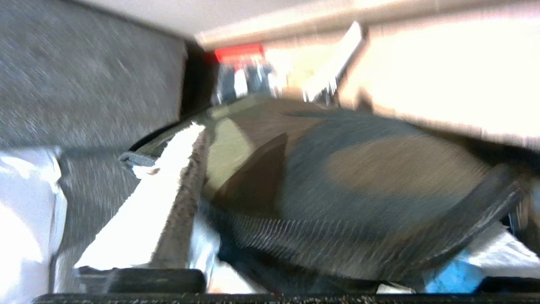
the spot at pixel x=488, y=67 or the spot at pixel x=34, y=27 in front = the spot at pixel x=488, y=67
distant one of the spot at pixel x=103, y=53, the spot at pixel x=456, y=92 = the spot at pixel x=103, y=53
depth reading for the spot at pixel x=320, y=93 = 47.7 centimeters
